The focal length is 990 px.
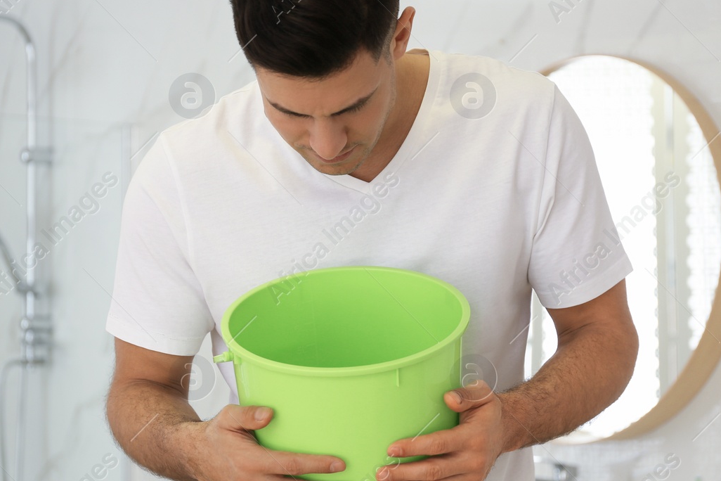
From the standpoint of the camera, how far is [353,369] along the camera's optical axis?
0.75m

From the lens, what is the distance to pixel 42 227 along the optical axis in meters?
2.55

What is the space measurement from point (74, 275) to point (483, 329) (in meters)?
1.74

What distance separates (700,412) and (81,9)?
6.07 ft

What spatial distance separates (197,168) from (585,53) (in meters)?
1.06

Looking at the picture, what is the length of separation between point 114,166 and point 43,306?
40 centimetres

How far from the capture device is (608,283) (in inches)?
39.0

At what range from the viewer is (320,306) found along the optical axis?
3.13ft

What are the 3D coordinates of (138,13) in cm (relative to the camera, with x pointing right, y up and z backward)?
(-56, 58, -251)

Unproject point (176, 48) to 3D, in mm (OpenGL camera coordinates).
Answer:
(-453, 474, -2432)

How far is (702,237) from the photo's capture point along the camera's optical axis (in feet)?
5.68

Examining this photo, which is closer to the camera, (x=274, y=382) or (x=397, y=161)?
(x=274, y=382)

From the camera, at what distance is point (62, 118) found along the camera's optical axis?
8.69 ft

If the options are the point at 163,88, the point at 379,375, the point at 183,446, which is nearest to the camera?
the point at 379,375

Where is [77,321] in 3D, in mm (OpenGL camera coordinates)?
(-713, -205, -2484)

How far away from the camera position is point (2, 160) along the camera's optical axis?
8.11 ft

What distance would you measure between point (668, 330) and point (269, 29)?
1.15 meters

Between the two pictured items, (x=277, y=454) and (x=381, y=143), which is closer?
(x=277, y=454)

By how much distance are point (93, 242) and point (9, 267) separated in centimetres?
21

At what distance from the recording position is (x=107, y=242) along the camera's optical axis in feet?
8.19

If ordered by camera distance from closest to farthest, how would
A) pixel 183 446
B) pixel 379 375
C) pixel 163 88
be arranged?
pixel 379 375 < pixel 183 446 < pixel 163 88

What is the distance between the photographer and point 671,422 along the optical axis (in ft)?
5.75
